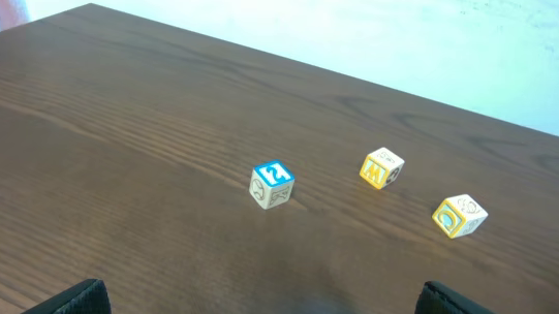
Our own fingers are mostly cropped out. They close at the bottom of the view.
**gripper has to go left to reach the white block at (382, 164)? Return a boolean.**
False

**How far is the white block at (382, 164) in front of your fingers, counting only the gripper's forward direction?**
253 millimeters

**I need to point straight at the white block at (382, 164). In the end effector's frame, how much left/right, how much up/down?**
Right by 128 millimeters, then down by 68 millimeters

